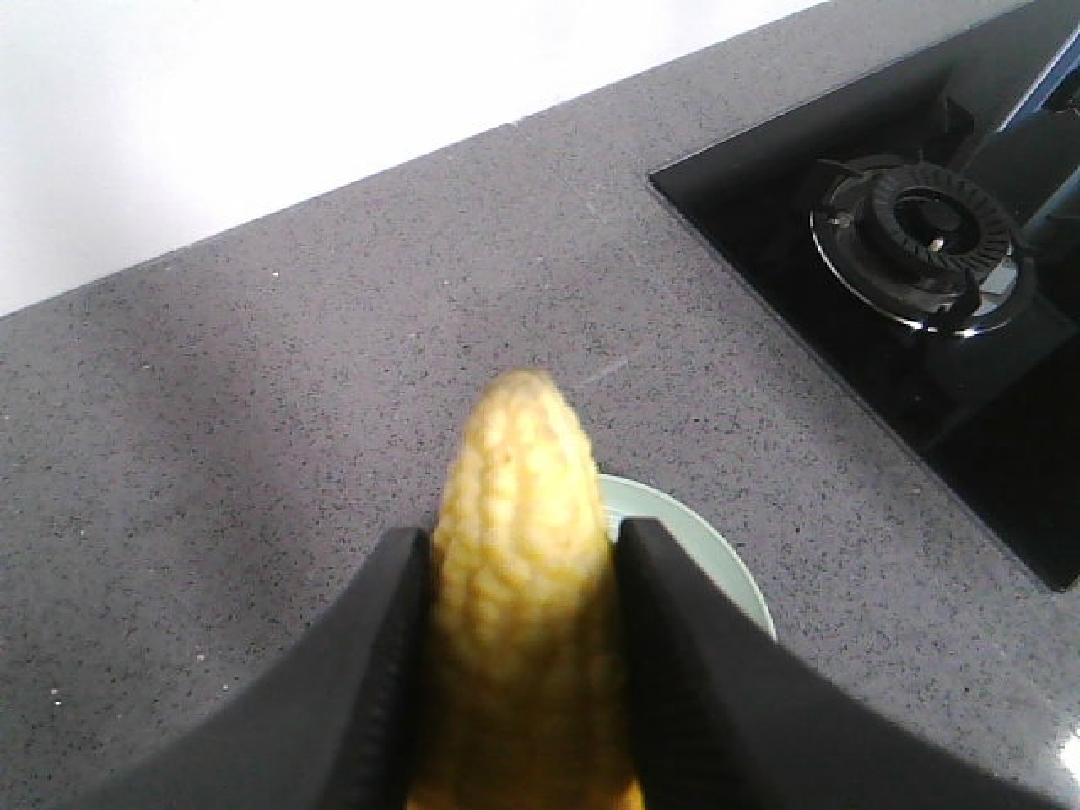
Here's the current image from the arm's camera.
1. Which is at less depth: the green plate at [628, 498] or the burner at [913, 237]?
The green plate is closest.
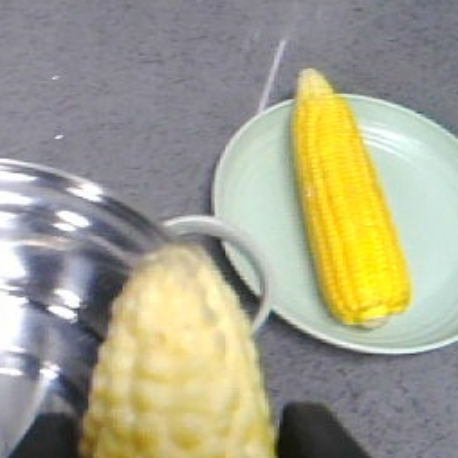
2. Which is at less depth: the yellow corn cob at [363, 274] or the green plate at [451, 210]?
The yellow corn cob is closest.
